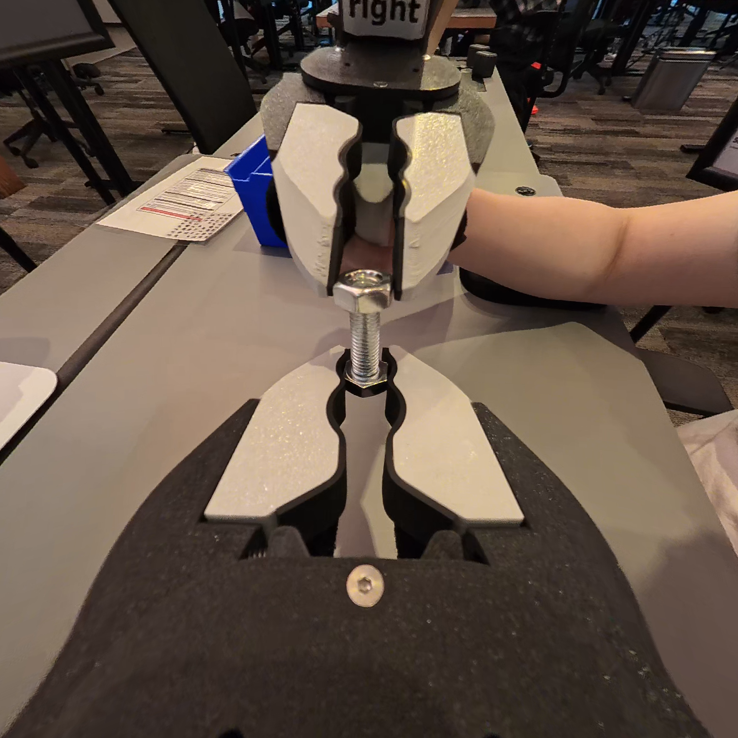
(1) How far into the scene is the grey table seen at (167,359), counting from the camera?
Solution: 32.6cm.
(2) If you measured straight from the bolt seen at (364,343) to the grey table seen at (167,359) with a ruler, what would you get?
Solution: 30.8cm.
(3) How far off is the spot at pixel (702,625) from whoever took this picture?
Solution: 19.9cm.
(4) In this picture, how far from the camera is the bolt seen at (364,343)?
Solution: 10.2cm.
(5) Which of the spot at pixel (199,380) and the spot at pixel (528,28) is the camera farther from?
Solution: The spot at pixel (528,28).
